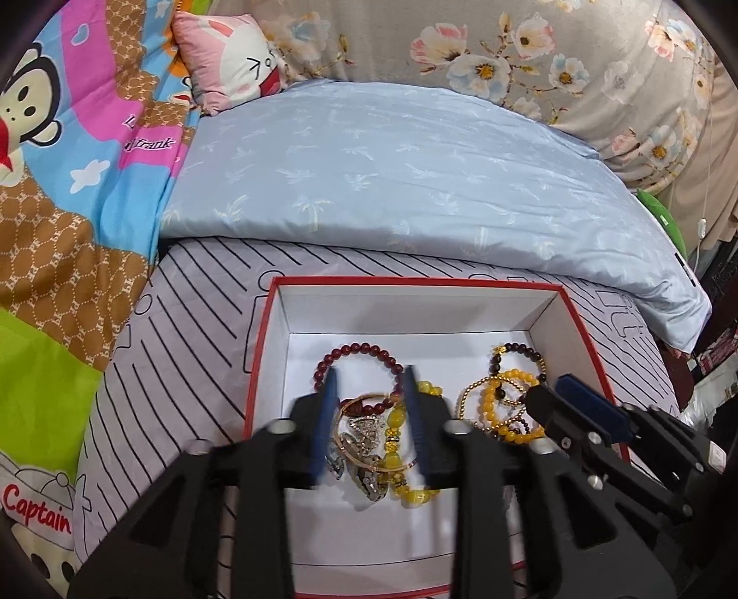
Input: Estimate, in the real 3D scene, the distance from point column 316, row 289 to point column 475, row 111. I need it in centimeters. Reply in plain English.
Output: The estimated distance from point column 475, row 111 to point column 316, row 289 is 84.5cm.
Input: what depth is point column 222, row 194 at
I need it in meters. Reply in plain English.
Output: The estimated depth of point column 222, row 194 from the camera is 0.283m.
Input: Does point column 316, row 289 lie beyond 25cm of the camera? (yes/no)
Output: no
